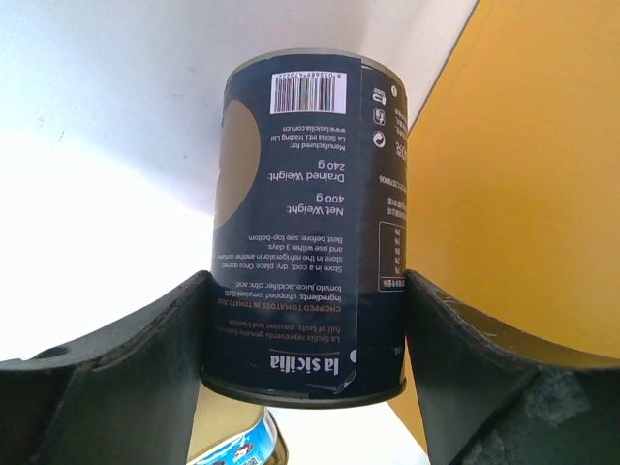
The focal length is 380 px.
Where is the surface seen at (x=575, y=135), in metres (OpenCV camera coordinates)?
(0.103, -0.039, 0.147)

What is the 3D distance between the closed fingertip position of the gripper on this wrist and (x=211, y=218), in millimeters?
73

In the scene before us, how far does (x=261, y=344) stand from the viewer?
109mm

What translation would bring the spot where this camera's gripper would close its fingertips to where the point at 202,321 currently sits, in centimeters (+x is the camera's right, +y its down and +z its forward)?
(-3.5, 1.1, -2.2)

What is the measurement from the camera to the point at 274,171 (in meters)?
0.116

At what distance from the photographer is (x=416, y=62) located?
0.691 ft

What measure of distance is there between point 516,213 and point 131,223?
17.5cm

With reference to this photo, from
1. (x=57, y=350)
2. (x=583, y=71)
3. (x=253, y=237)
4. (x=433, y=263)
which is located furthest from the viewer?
(x=433, y=263)

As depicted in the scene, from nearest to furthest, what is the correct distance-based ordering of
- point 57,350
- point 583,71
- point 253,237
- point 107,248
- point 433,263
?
point 57,350
point 253,237
point 583,71
point 107,248
point 433,263

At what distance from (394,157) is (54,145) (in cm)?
13.2

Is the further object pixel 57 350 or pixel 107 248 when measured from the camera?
pixel 107 248

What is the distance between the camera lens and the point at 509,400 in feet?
0.221

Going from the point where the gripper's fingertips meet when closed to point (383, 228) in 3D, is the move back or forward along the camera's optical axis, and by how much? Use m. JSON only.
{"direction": "back", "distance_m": 0.029}

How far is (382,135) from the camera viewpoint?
125mm

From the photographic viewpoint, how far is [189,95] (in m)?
0.163

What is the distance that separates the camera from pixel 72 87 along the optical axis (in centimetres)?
14.3

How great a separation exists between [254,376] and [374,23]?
17.4 centimetres

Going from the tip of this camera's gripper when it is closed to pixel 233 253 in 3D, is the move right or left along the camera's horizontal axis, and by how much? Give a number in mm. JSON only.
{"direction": "left", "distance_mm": 22}

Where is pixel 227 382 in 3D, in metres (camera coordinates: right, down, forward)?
(-0.026, 0.044, 0.112)

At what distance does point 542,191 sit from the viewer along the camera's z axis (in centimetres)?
15.5

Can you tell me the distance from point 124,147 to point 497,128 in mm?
169

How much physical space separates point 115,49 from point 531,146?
174 mm

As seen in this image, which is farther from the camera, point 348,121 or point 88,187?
point 88,187

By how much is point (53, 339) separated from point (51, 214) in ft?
0.222

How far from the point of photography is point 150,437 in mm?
87

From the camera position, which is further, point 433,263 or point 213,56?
point 433,263

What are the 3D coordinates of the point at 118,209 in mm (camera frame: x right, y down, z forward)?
(-89, -11, 171)
